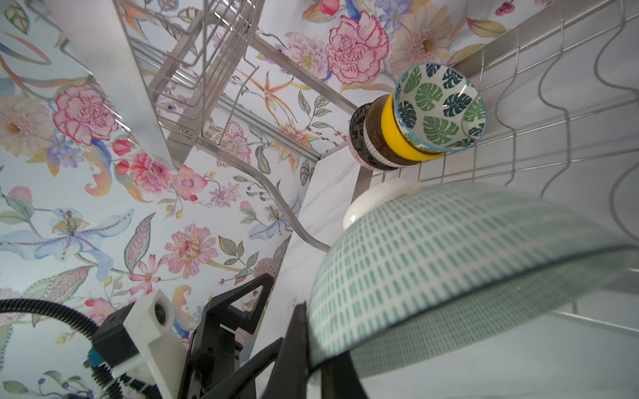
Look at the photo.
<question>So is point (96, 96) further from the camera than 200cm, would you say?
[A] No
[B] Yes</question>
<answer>A</answer>
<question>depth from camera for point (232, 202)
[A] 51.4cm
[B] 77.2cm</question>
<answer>B</answer>
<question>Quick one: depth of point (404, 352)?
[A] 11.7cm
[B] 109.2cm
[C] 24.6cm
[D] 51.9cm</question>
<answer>A</answer>
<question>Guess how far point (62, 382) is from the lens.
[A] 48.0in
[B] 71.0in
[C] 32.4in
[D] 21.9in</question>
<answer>D</answer>
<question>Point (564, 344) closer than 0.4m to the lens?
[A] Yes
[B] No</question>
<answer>A</answer>
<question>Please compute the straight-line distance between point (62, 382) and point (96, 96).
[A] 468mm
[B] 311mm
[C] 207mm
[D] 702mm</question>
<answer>D</answer>
